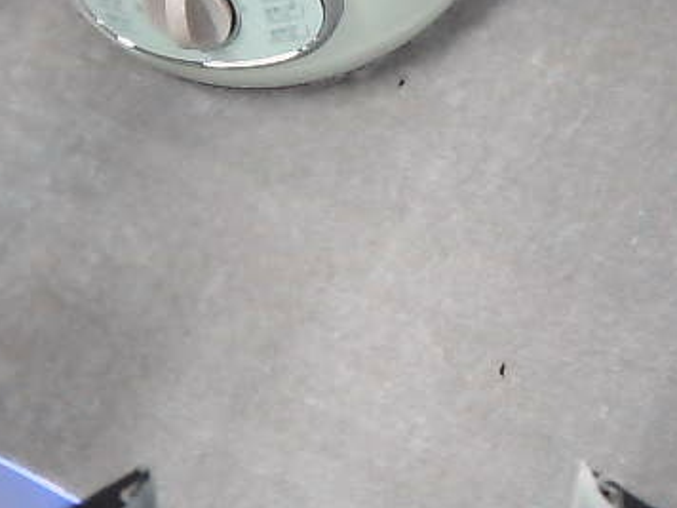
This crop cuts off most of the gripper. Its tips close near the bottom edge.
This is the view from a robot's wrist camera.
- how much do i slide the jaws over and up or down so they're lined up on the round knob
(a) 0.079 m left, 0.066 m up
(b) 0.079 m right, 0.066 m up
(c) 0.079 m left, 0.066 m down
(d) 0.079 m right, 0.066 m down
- a
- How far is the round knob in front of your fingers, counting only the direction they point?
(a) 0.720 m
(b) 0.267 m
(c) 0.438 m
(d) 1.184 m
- b
